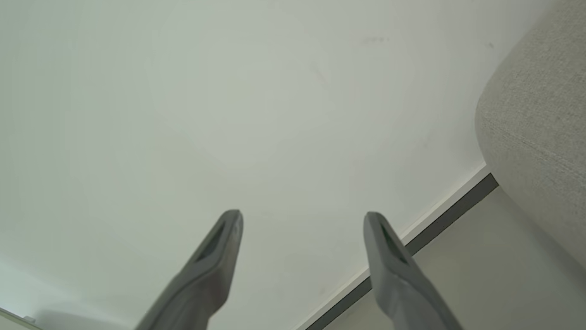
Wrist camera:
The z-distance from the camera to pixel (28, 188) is 29.9 inches.
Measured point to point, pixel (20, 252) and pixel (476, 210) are 47.8 inches apart.
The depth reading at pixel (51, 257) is 33.4 inches.
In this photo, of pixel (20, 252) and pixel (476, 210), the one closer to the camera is pixel (476, 210).
